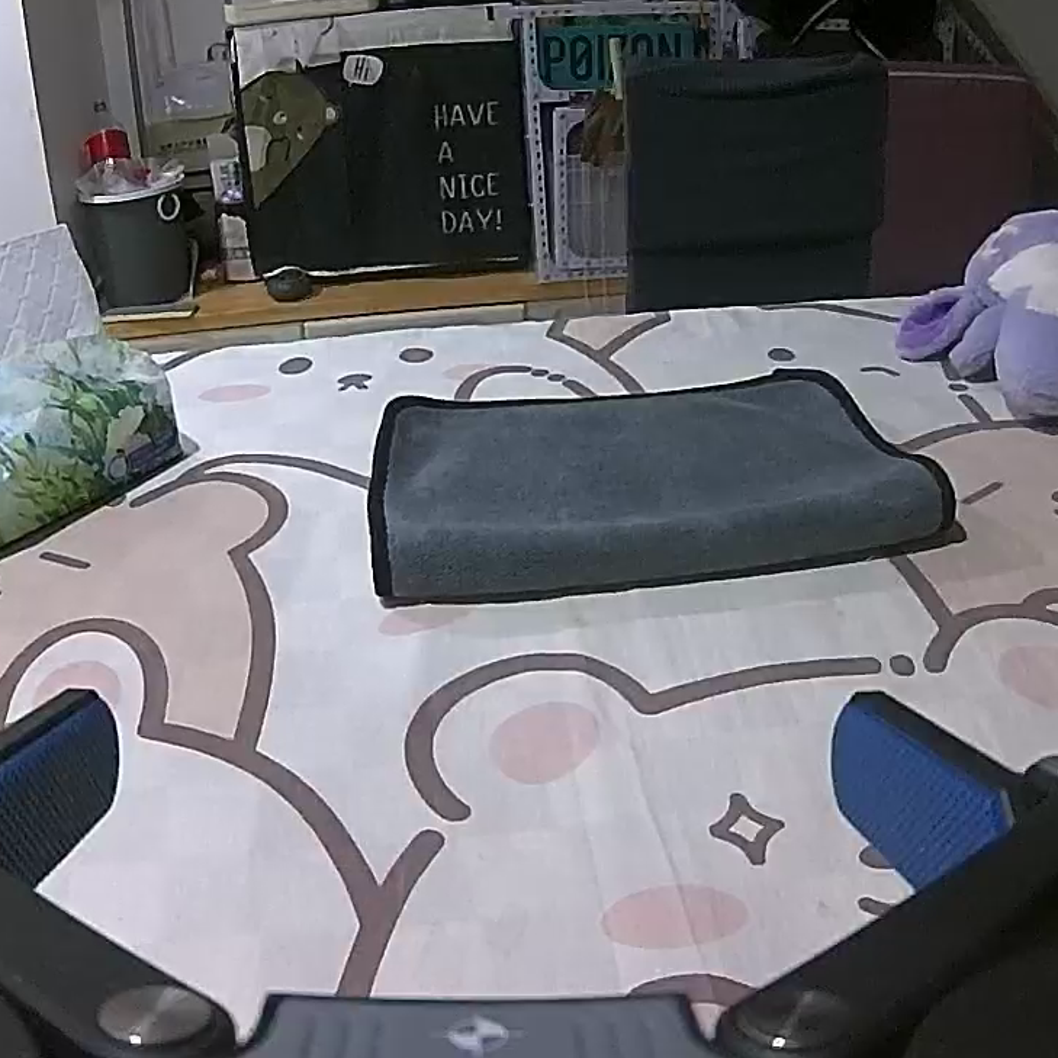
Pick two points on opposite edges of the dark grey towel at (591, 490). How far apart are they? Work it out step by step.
Real size ≈ 30.0 cm
Edges: (368, 506), (941, 466)
Size in pixels = sqrt((941 - 368)^2 + (506 - 466)^2) = 574 px
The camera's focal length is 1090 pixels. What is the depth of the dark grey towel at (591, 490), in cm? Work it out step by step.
Distance from the camera = focal length * real size / size in pixels = 1090 * 30.0 / 574 = 57.0 cm
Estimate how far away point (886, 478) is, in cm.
52.9
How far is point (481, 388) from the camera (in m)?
0.719
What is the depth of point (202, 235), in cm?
247.9
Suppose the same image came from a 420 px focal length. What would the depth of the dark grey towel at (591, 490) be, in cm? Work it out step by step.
Distance from the camera = focal length * real size / size in pixels = 420 * 30.0 / 574 = 22.0 cm
